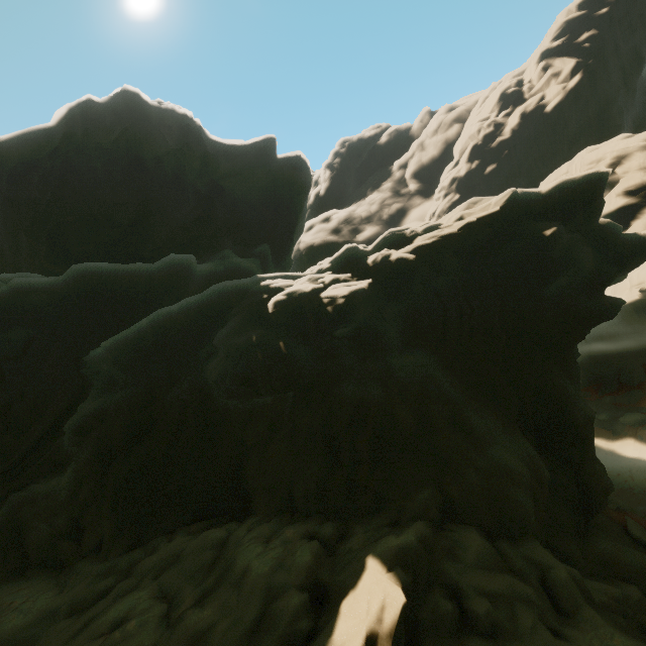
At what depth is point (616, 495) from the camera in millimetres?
18516

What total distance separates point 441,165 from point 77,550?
8407cm

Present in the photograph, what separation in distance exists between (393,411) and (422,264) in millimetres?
6931

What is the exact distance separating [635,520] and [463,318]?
12.6 m

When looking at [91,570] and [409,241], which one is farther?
[409,241]

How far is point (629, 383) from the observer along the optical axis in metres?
27.4

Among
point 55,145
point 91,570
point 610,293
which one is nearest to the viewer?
point 91,570

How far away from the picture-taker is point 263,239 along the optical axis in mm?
42750

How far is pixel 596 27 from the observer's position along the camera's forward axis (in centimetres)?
4662

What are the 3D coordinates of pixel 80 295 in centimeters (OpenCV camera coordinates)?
(-1369, -157, 1822)

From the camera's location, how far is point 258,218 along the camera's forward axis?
4284cm

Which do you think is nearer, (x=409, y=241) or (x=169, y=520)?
(x=169, y=520)

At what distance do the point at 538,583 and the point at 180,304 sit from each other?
16082 millimetres

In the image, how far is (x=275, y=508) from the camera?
11141 mm

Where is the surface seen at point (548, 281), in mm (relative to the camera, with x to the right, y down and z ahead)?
(9958, -1849, 14258)

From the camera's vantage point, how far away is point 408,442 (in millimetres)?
11742

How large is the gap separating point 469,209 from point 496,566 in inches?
597

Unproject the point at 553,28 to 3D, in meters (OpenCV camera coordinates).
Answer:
(36.51, -46.57, 51.12)

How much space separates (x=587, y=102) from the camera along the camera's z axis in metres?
45.4

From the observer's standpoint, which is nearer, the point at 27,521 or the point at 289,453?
the point at 289,453

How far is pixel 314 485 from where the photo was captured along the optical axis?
35.1 ft

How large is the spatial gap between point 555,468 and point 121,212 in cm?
3899

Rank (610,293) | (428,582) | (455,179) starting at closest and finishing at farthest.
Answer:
(428,582), (610,293), (455,179)
